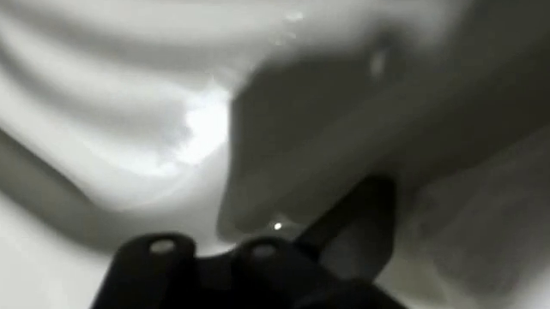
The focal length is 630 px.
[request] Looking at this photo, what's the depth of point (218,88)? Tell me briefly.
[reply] About 16.7 centimeters from the camera.
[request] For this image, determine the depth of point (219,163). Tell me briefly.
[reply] Somewhere near 17.1 centimeters.
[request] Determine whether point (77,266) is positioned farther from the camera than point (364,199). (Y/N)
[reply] Y.
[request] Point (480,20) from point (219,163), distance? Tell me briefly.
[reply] roughly 7.7 centimeters
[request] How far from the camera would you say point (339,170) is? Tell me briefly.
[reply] Its depth is about 16.1 centimeters.
